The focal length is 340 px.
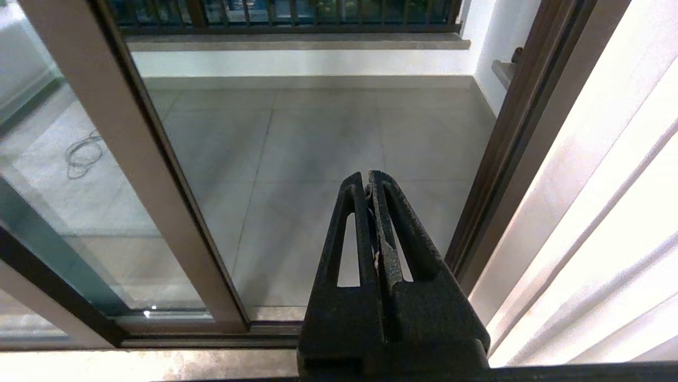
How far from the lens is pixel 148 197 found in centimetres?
62.9

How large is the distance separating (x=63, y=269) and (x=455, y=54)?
2.02m

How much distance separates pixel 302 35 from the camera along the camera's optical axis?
192.8cm

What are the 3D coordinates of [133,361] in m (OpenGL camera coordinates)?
(-0.600, -0.489, -0.986)

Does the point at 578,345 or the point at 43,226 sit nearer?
the point at 578,345

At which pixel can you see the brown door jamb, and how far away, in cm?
(508, 142), 53.7 cm

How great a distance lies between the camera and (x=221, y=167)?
1593mm

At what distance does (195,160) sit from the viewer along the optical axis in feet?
5.33

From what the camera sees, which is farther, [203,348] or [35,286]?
[203,348]

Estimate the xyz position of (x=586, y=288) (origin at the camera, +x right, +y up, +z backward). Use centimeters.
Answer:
(35.2, -13.5, -47.7)

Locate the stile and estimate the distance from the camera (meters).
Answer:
(122, 142), 0.529 meters

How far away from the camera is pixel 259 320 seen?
108.9 centimetres

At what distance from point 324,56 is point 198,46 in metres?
0.71

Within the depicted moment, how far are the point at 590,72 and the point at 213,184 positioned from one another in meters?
1.42

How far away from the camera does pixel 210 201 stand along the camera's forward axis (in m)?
1.45

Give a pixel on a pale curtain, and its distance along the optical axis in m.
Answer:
[609,211], 0.424 m

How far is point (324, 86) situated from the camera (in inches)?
81.30

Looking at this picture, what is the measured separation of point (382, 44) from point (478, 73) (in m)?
0.60

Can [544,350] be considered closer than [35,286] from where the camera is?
Yes

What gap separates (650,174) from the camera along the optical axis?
14.39 inches
